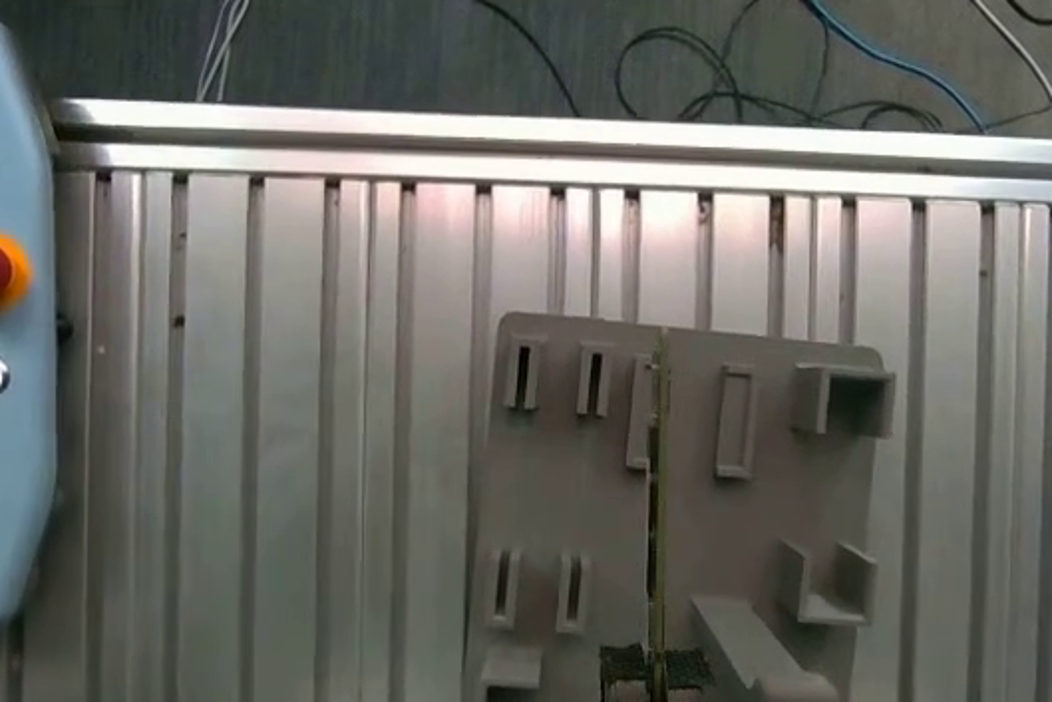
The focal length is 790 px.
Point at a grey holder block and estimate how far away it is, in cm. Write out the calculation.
Pixel: (840, 599)
Edges: (780, 583), (874, 583)
Size in the image = 874 - 780 = 94 px
Physical size: about 4.6 cm
Depth = focal length * physical size / size in the image = 790 * 4.6 / 94 = 38.7 cm
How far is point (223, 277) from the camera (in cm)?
41.2
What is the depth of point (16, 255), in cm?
36.6
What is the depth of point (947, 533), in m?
0.432
